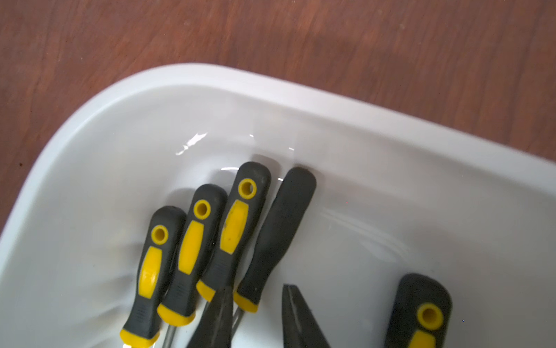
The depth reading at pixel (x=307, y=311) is 79 mm.
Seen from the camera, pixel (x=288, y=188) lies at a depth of 102 mm.
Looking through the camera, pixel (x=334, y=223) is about 109 mm away.
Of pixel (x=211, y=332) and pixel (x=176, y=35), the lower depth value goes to pixel (x=211, y=332).
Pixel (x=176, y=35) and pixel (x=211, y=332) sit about 143 mm from each other.
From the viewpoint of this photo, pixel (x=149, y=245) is 105 mm away.
